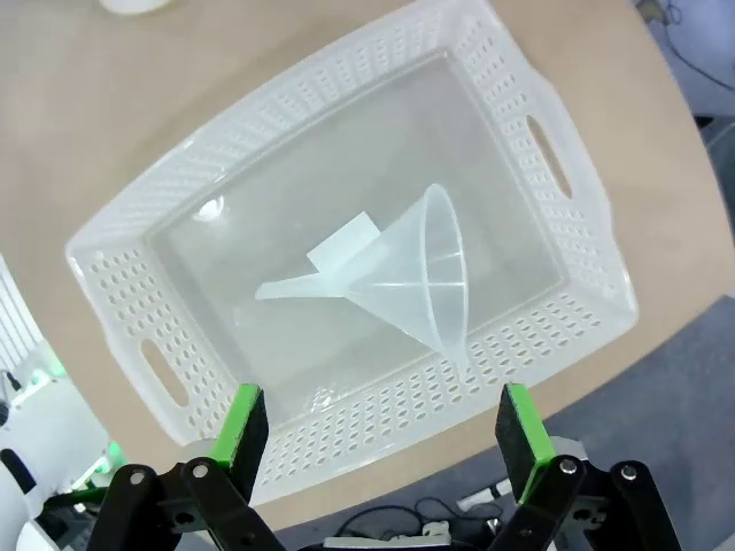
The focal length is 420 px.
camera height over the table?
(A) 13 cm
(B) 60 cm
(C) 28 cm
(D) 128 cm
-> C
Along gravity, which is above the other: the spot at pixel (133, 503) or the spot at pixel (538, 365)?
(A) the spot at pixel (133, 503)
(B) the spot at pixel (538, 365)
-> A
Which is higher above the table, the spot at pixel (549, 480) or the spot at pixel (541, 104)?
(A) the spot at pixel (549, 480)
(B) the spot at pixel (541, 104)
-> A
